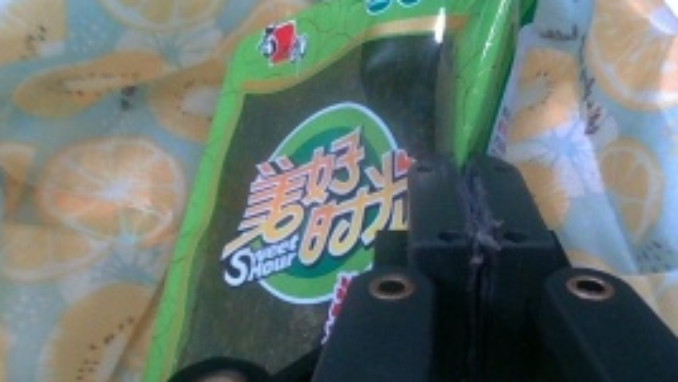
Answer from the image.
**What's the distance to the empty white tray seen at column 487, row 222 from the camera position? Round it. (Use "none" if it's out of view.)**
none

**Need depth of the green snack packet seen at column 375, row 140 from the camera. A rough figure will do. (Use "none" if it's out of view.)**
128 millimetres

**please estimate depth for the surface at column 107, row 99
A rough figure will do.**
218 millimetres

